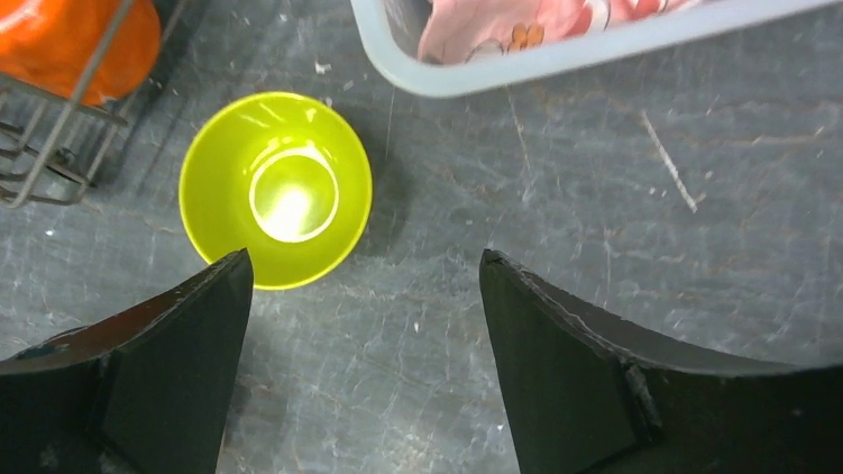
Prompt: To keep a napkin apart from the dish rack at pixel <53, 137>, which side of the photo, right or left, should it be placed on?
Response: right

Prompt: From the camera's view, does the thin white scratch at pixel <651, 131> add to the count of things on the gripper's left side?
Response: no

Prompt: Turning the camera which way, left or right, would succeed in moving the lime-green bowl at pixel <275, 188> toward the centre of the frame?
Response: left

